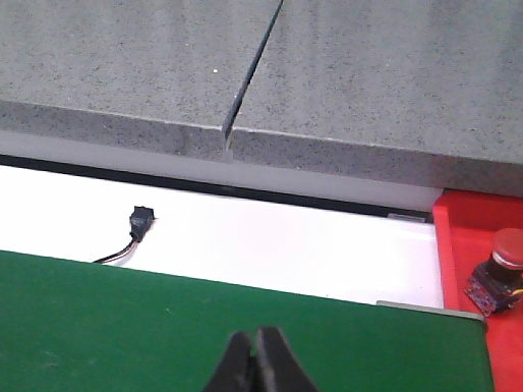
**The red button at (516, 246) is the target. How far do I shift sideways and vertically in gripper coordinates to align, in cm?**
20.6 cm right, 8.0 cm down

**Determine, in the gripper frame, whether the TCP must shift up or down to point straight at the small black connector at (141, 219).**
Down

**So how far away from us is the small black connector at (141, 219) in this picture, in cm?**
~51.1 cm

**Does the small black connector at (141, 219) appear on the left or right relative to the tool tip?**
Left

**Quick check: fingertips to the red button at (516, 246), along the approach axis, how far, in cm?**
~27.4 cm

